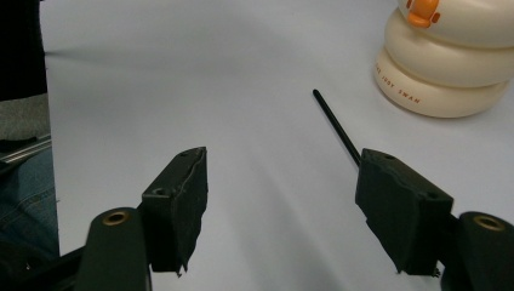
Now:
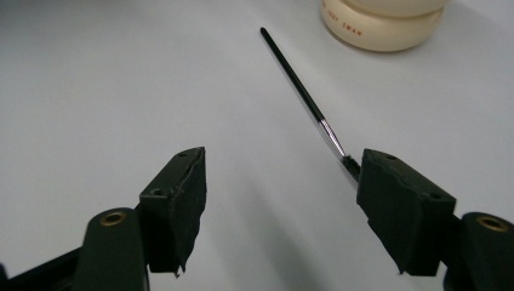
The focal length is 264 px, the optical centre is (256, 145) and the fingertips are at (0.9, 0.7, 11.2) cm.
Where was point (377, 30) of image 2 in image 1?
[434, 97]
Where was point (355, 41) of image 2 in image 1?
[412, 107]
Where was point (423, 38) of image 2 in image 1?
[483, 107]
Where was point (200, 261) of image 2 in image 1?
out of view
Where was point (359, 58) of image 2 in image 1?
[416, 122]
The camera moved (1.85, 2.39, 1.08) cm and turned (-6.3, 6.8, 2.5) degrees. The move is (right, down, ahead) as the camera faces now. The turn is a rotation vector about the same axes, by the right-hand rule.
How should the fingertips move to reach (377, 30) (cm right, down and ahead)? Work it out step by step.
In image 1: (434, 97)
Lens distortion: small
With the camera's turn undone = (434, 97) rotated by (6.3, -6.8, -2.5) degrees = (393, 64)
Disparity in y = 64 - 30 = 34 px
Pixels from centre = 64 - 145 = -81 px
Depth = (focal length × move down - pixels from centre × move ahead) / disparity = (264 × 2.39 - (-81) × 1.08) / 34 = (630.96 - (-87.48)) / 34 = 718.44 / 34 = 21.1 cm
Right of the camera = (x - centre x) × depth / focal length = (377 - 256) × 21.1 / 264 = 9.7 cm
Down from the camera = (y - centre y) × depth / focal length = (30 - 145) × 21.1 / 264 = -9.2 cm
From the fingertips = (right, down, depth) - fingertips = (9.7, -9.2, 21.1) - (0.9, 0.7, 11.2) = (8.8, -9.9, 9.9) cm
Would the fingertips close on that exact spot? no
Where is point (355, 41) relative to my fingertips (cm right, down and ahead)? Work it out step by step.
In image 1: (412, 107)
Lens distortion: small
With the camera's turn undone = (412, 107) rotated by (6.3, -6.8, -2.5) degrees = (373, 74)
Disparity in y = 74 - 41 = 33 px
Pixels from centre = 74 - 145 = -71 px
Depth = (focal length × move down - pixels from centre × move ahead) / disparity = (264 × 2.39 - (-71) × 1.08) / 33 = (630.96 - (-76.68)) / 33 = 707.64 / 33 = 21.4 cm
Right of the camera = (x - centre x) × depth / focal length = (355 - 256) × 21.4 / 264 = 8.0 cm
Down from the camera = (y - centre y) × depth / focal length = (41 - 145) × 21.4 / 264 = -8.4 cm
From the fingertips = (right, down, depth) - fingertips = (8.0, -8.4, 21.4) - (0.9, 0.7, 11.2) = (7.1, -9.1, 10.2) cm
Would the fingertips close on that exact spot? no
